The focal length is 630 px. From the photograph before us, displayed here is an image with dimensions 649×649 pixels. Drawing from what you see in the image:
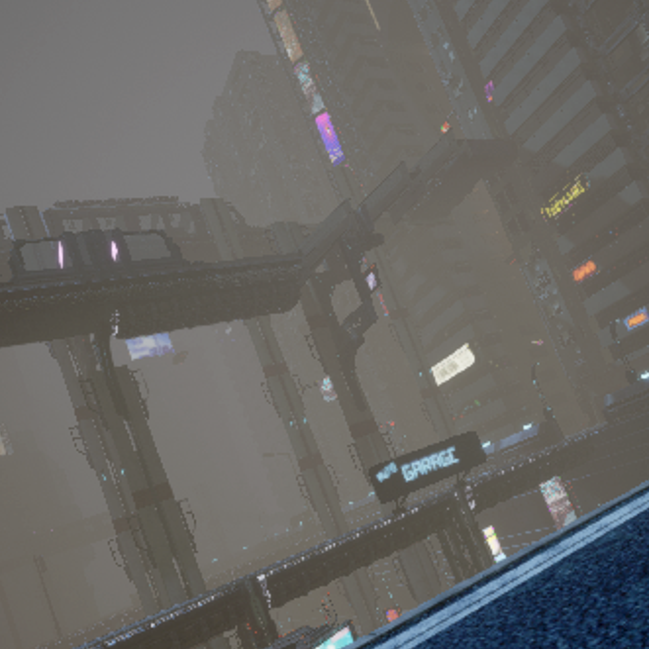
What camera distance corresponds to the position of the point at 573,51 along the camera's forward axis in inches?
2005

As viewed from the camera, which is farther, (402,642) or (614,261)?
(614,261)

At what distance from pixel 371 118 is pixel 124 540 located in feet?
184

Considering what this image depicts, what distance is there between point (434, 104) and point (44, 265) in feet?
164

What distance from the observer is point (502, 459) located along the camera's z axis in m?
51.7

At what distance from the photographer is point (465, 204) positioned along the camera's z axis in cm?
7650

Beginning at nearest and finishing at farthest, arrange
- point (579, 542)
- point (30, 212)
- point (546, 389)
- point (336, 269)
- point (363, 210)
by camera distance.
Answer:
point (579, 542) < point (363, 210) < point (336, 269) < point (30, 212) < point (546, 389)

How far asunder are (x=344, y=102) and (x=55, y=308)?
51.8 metres

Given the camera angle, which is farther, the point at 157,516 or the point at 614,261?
the point at 614,261

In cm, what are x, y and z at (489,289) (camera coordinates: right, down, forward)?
(1948, -394, 7244)

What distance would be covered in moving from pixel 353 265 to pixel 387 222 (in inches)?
1143

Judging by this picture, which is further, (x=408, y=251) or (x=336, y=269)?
(x=408, y=251)

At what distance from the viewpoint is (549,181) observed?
54.5m

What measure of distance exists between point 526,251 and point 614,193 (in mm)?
11803

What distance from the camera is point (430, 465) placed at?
110 feet

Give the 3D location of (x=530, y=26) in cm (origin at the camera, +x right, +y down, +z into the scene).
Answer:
(1766, -2466, 5465)

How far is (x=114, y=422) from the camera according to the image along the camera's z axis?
4109 centimetres

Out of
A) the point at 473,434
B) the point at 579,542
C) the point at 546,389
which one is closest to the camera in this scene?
the point at 579,542

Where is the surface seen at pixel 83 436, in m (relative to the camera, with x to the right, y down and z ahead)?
(-17.87, 8.88, 50.70)

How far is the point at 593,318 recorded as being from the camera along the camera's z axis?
5582 cm

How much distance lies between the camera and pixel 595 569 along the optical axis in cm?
418

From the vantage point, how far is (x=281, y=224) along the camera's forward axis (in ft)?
171

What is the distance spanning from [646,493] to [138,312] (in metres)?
35.8
